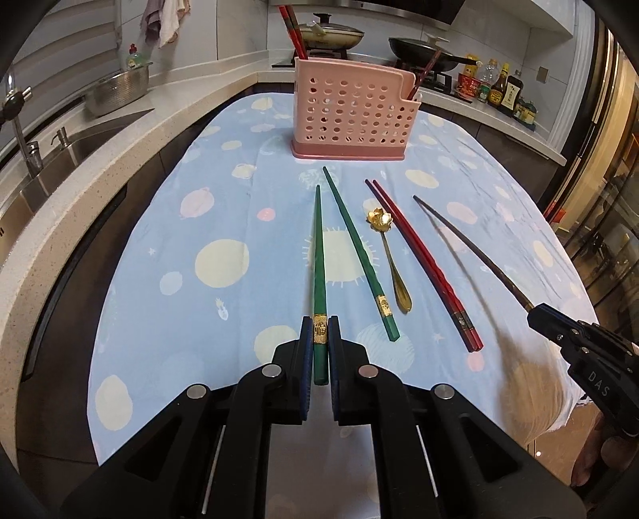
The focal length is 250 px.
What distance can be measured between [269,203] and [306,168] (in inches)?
3.44

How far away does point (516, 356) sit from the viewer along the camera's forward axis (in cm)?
16.8

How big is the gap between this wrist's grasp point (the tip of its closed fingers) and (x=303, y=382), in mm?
60

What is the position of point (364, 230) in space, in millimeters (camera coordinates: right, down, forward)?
(46, -29, 252)

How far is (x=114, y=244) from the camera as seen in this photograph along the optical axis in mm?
251

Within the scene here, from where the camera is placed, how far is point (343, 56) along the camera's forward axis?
0.78 m

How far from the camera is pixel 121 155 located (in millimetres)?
229

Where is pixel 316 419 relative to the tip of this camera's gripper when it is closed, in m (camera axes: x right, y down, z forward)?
(-0.002, 0.072, 0.008)

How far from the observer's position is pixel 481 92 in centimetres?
82.3

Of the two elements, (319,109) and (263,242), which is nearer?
(263,242)

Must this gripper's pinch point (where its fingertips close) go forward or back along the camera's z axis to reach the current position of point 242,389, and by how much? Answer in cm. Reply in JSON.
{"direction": "back", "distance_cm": 6.9}

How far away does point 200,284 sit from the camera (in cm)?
19.4

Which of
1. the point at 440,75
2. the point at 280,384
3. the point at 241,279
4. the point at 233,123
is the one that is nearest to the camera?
the point at 280,384

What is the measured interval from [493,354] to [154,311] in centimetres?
30.4

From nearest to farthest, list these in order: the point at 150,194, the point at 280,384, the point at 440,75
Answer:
1. the point at 280,384
2. the point at 150,194
3. the point at 440,75

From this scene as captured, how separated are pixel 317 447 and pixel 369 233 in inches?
7.94

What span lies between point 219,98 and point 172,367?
22.26 inches

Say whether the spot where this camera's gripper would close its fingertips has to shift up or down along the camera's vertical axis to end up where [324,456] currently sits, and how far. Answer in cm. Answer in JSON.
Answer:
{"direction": "down", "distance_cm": 9.3}

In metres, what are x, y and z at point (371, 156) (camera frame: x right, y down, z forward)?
(0.079, -0.158, 0.353)

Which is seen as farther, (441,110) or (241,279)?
(441,110)

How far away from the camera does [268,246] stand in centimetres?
22.7

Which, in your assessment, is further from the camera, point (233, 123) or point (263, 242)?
point (233, 123)

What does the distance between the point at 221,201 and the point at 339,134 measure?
7.35 inches

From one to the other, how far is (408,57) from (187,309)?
3.686ft

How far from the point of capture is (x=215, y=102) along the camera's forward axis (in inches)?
17.21

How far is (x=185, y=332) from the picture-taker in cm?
16.6

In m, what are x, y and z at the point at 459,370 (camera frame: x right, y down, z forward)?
(0.114, 0.092, 0.163)
